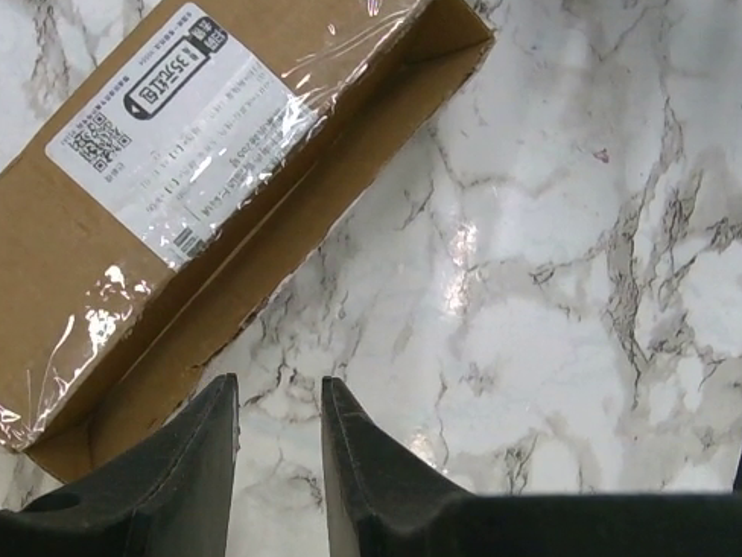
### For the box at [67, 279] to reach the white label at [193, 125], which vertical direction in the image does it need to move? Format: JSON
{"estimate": "up"}

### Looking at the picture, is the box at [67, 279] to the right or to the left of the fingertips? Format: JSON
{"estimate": "left"}

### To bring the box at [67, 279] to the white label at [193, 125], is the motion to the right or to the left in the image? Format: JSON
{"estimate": "right"}

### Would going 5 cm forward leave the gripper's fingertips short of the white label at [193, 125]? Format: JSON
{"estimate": true}

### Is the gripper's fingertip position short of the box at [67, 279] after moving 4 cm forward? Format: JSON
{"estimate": true}

